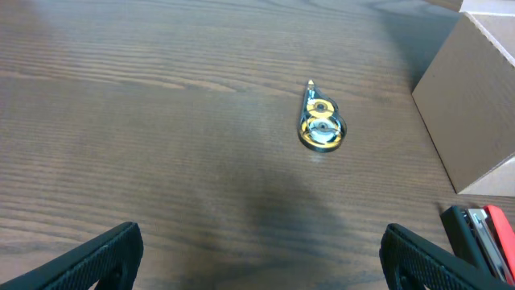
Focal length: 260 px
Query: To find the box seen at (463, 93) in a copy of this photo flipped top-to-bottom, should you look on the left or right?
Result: right
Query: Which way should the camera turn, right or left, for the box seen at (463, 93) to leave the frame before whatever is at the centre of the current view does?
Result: left
